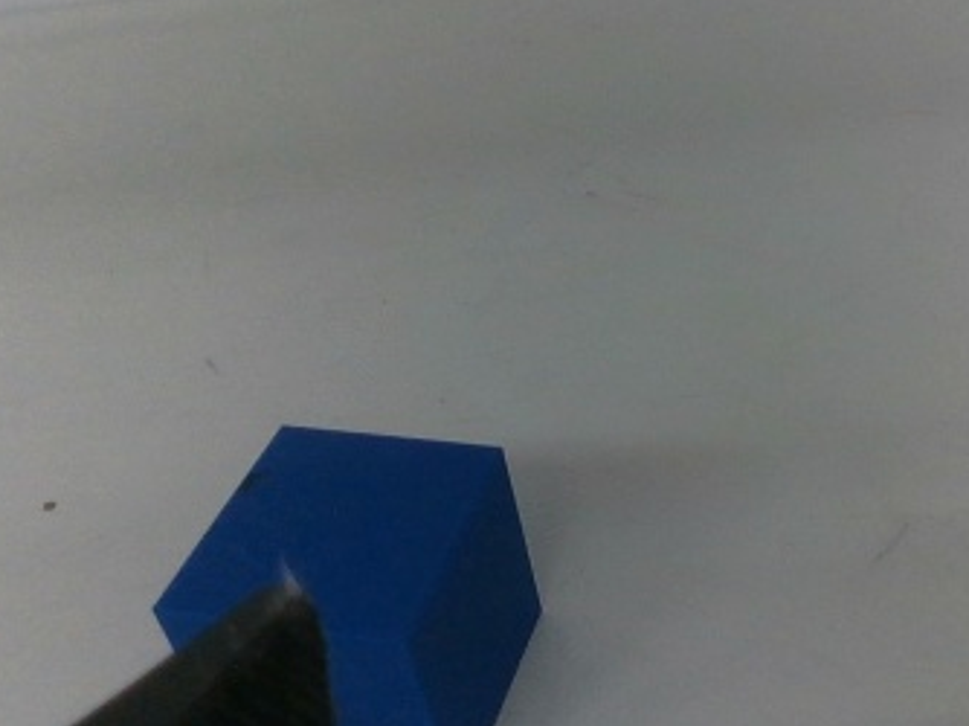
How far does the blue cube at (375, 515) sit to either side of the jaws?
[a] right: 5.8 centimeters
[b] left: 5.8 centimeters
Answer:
b
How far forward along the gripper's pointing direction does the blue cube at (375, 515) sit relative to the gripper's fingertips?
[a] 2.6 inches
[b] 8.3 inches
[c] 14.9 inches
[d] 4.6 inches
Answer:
d
